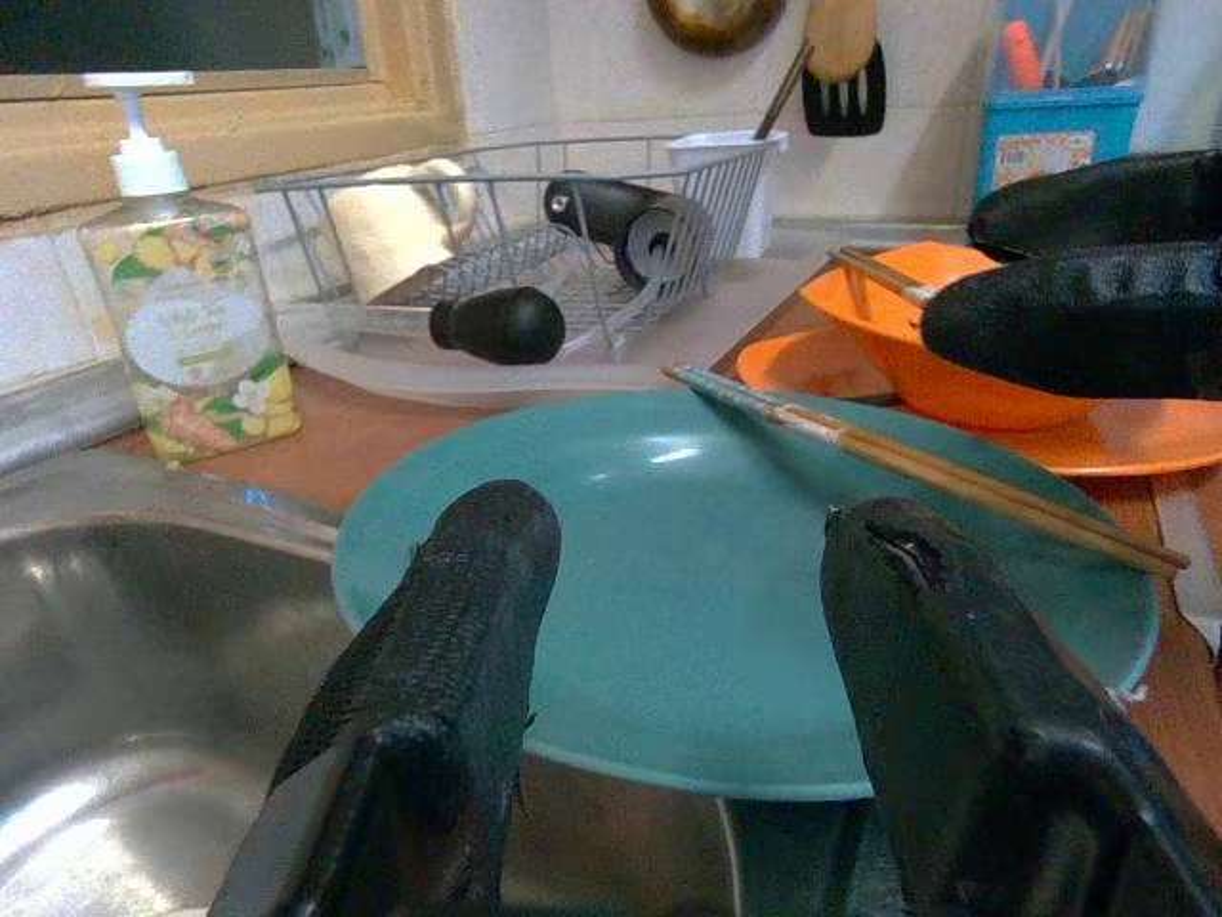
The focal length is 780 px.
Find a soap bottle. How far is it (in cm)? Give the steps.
Position in the image: (172, 256)
Opposite edges: (111, 75), (239, 447)
Apparent size = sqrt((239 - 111)^2 + (447 - 75)^2) = 393 px
True size ≈ 18.0 cm
Depth = focal length * true size / apparent size = 780 * 18.0 / 393 = 35.7 cm
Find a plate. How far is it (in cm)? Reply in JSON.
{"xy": [690, 677], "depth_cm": 21.0}
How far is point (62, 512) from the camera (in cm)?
35.0
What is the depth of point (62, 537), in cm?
34.4
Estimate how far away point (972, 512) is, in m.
0.263
